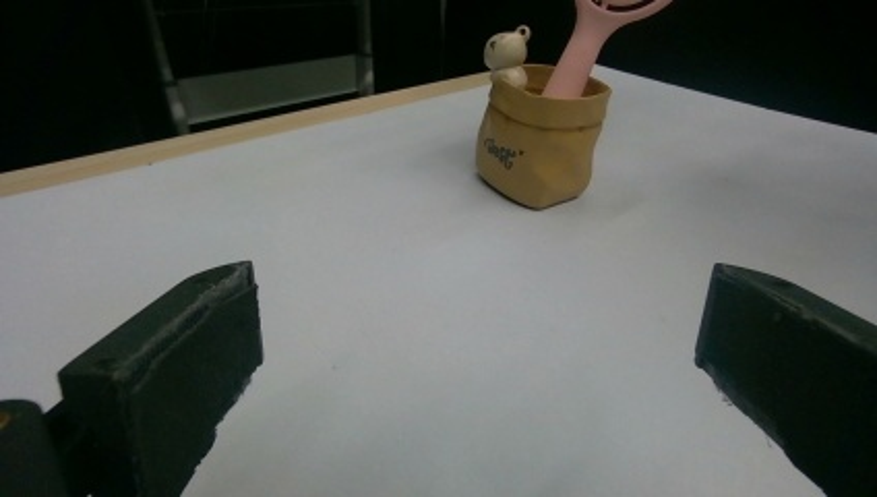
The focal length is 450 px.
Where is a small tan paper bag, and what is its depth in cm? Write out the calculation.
Location: (540, 131)
Edges: (483, 123), (592, 149)
Span in pixels = √((592 − 483)² + (149 − 123)²) = 112 px
True span ≈ 7.5 cm
Depth = focal length × true span / span in pixels = 450 × 7.5 / 112 = 30.1 cm
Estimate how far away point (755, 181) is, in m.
0.372
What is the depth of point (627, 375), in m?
0.201
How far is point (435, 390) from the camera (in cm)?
19.0
